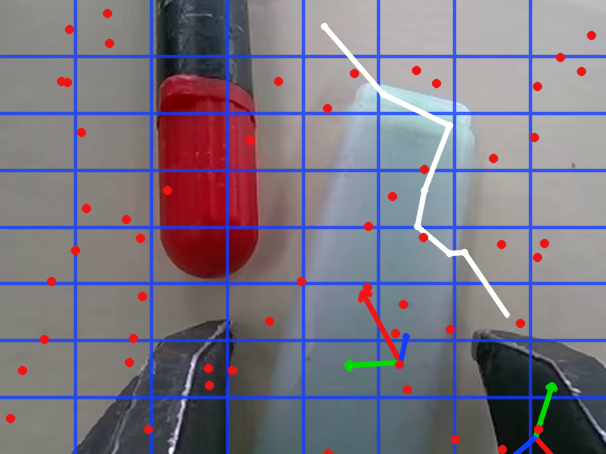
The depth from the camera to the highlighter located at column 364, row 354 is 0.09 m.
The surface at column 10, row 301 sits 0.11 m from the camera.
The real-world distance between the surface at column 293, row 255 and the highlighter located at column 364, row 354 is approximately 0.03 m.
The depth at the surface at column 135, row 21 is 0.13 m.
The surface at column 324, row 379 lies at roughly 0.09 m from the camera.
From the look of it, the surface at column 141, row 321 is 0.11 m from the camera.
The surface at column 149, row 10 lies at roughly 0.14 m from the camera.
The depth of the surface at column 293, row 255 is 0.11 m.
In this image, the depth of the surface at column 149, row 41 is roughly 0.13 m.
